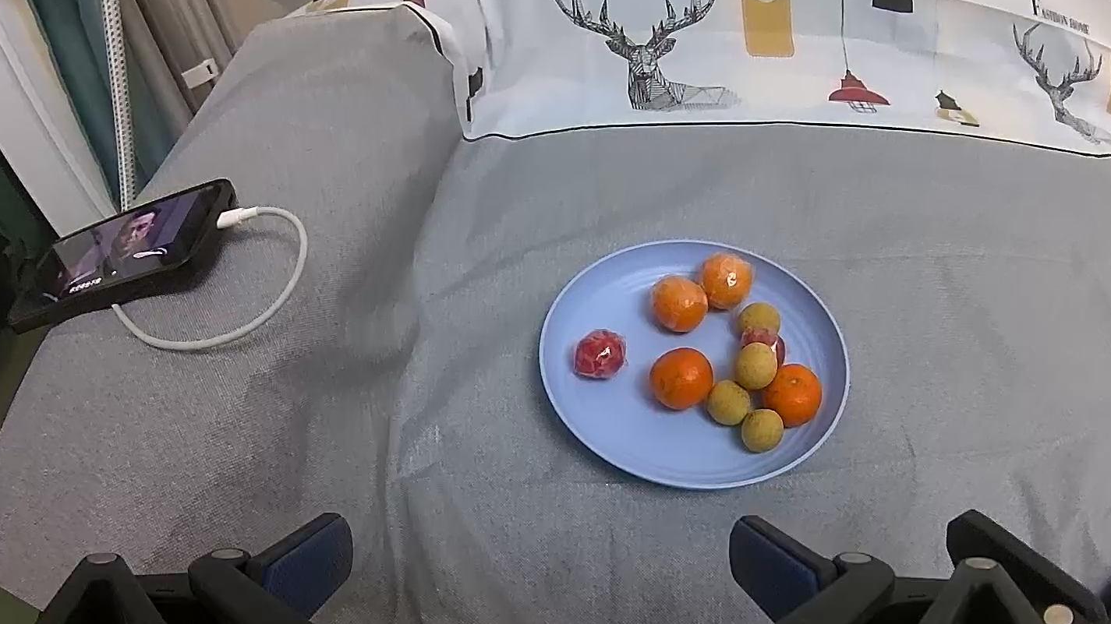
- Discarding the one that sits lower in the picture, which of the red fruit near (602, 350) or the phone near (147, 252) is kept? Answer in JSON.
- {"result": "the phone"}
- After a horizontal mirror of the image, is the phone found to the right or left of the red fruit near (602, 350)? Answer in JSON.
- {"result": "right"}
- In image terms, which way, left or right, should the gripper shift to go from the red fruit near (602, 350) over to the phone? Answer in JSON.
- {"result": "left"}
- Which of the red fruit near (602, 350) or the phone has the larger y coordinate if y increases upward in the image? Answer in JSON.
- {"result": "the phone"}
